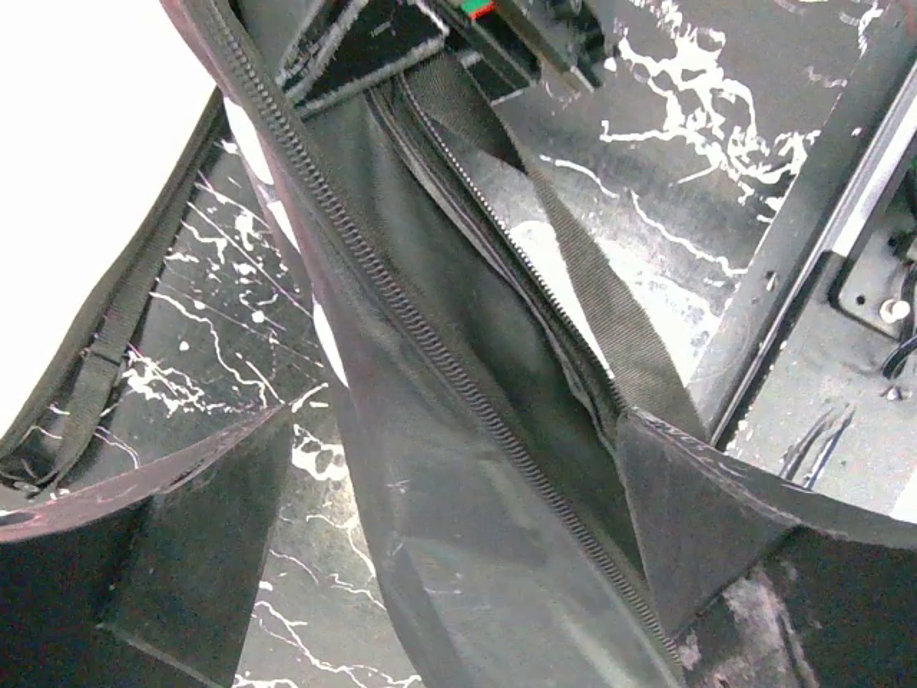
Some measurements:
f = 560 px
The side-to-side move that centers the gripper on the zipper located at (x=262, y=93) is 4.3 centimetres left.
The approach depth from the fingertips to the zipper located at (x=262, y=93) is about 4.1 centimetres.
